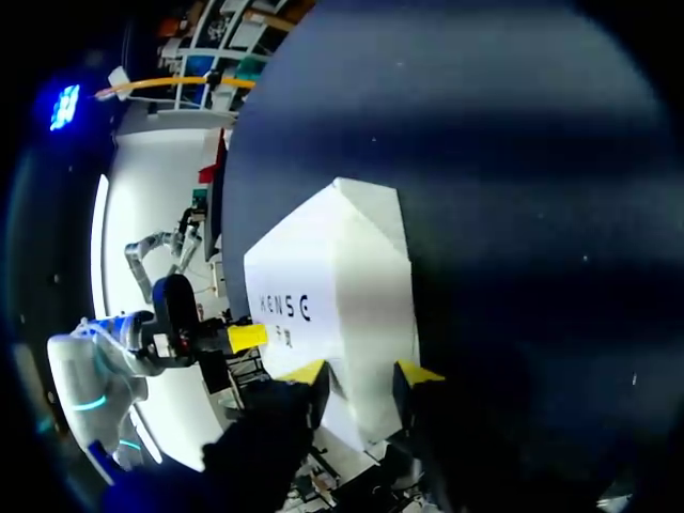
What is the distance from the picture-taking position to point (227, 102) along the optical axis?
204.9cm

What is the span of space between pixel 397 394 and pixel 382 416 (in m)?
0.021

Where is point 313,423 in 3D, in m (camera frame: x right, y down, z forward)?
(-0.018, 0.063, 0.078)

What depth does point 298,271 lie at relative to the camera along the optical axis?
0.118 m

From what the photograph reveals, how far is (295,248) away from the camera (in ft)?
0.395

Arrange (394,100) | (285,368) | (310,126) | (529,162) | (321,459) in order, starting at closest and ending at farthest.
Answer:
1. (529,162)
2. (394,100)
3. (285,368)
4. (310,126)
5. (321,459)

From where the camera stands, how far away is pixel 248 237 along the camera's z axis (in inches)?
14.64

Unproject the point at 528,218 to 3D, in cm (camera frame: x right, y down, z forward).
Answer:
(7.1, -2.3, 7.1)

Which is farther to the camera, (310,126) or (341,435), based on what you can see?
(310,126)

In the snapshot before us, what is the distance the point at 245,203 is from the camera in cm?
39.0

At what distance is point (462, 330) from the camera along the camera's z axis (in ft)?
0.327

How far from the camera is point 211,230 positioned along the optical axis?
1.102 meters

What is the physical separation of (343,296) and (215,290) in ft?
9.905

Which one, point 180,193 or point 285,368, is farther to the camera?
point 180,193

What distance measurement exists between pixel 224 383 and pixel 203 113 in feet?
11.899

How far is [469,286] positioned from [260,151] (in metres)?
0.376

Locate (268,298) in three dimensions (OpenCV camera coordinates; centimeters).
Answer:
(-7.2, 2.0, 17.0)

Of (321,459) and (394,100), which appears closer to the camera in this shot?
(394,100)

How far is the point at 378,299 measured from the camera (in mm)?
107

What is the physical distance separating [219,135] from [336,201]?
4.843ft

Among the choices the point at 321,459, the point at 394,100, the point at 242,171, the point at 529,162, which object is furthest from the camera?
the point at 321,459

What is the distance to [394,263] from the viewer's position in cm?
11.3

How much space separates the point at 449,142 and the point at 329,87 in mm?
152
